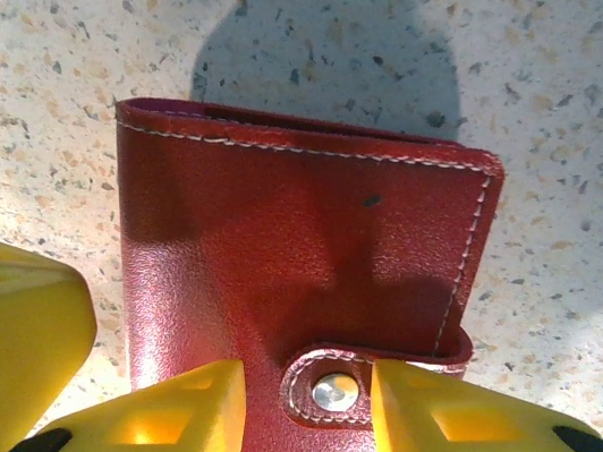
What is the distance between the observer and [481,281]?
0.347 feet

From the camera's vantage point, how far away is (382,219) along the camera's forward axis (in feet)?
0.270

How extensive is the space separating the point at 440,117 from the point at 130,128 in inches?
2.42

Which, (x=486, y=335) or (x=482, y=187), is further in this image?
(x=486, y=335)

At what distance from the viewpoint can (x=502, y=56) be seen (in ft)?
0.283

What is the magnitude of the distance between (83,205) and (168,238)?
0.040 meters

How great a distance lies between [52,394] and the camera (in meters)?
0.071

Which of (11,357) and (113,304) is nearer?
(11,357)

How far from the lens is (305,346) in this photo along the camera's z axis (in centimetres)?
9.2

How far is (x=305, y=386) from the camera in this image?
93 millimetres

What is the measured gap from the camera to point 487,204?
3.24 inches

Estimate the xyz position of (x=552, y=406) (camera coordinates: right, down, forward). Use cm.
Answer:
(6.7, 4.8, 11.8)

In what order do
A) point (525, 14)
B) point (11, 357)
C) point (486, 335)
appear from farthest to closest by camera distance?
1. point (486, 335)
2. point (525, 14)
3. point (11, 357)

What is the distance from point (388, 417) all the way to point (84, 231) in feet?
0.283

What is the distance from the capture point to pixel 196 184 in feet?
0.264

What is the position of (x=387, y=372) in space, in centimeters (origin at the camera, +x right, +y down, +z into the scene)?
(1.6, 2.7, 8.3)

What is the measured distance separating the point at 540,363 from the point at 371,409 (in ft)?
0.162
